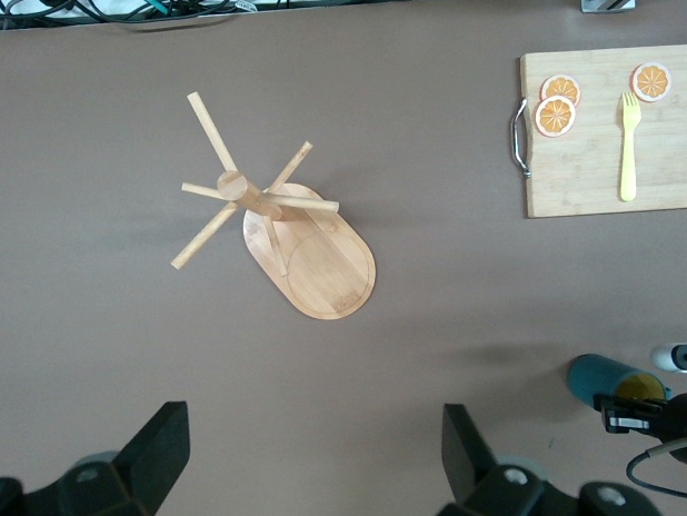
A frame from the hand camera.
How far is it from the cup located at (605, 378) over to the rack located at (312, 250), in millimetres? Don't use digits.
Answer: four hundred thirty-nine millimetres
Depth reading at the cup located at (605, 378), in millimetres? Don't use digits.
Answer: five hundred seventy-nine millimetres
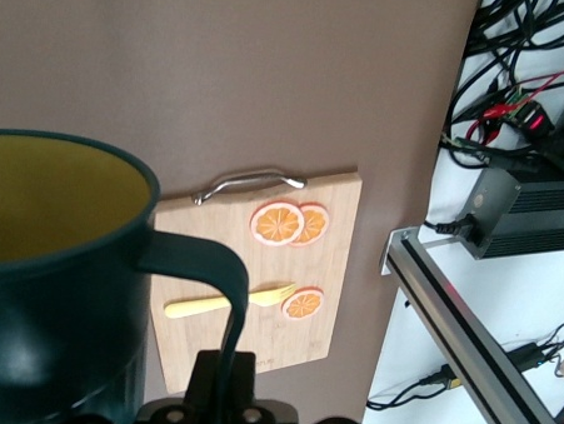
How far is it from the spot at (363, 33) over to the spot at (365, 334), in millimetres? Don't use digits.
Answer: four hundred seventy-eight millimetres
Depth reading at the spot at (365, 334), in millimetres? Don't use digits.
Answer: seven hundred fifty-three millimetres
